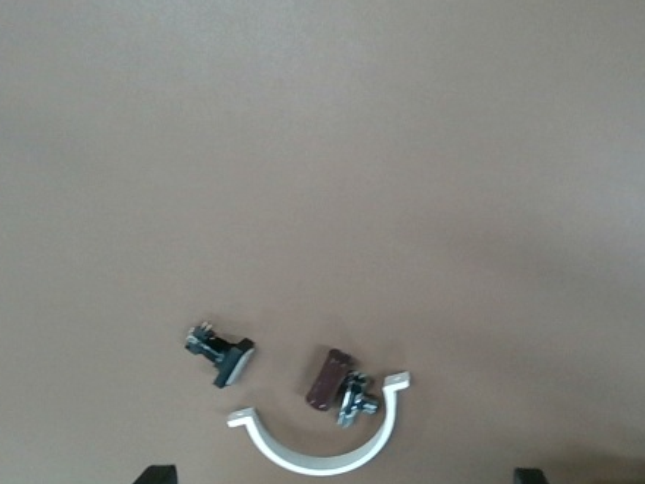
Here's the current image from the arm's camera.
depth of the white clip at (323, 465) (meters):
0.61
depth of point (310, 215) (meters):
0.57
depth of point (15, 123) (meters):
0.59
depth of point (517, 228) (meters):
0.55
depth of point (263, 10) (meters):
0.54
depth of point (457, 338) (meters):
0.58
